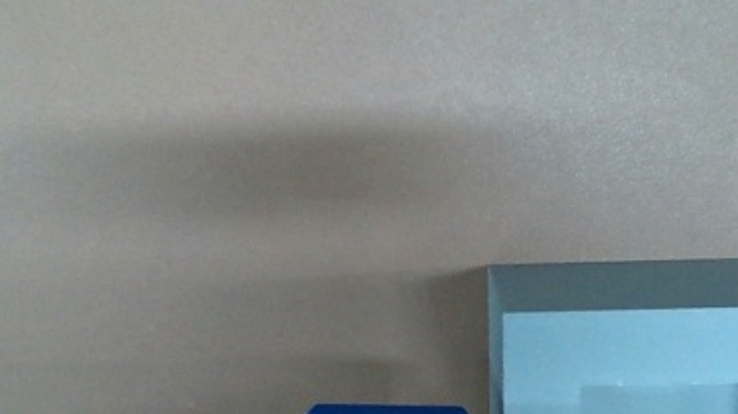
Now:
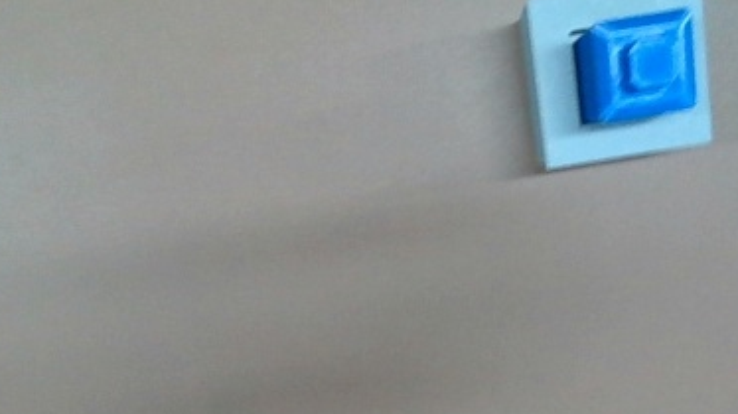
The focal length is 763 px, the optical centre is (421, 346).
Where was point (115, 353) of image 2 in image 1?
out of view
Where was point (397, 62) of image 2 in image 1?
[271, 279]
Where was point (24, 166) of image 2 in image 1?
out of view
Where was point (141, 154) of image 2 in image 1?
out of view
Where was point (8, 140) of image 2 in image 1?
out of view
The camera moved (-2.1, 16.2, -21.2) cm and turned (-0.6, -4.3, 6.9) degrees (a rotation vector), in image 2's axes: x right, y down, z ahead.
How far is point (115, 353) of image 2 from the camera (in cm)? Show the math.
Same point in image 1: out of view, so can't triangulate
Estimated depth ~ 55.5 cm
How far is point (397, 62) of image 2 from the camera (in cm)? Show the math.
Same point in image 1: (271, 279)
Lens distortion: small
Without the rotation = (271, 279) rotated by (0.6, 4.3, -6.9) degrees = (322, 287)
Shift in y = 287 - 62 = 225 px
Pixels from centre = 287 - 346 = -59 px
Depth = (focal length * move down - pixels from centre * move ahead) / shift = (763 * 16.2 - (-59) * (-21.2)) / 225 = (12360.6 - 1250.8) / 225 = 11109.8 / 225 = 49.4 cm
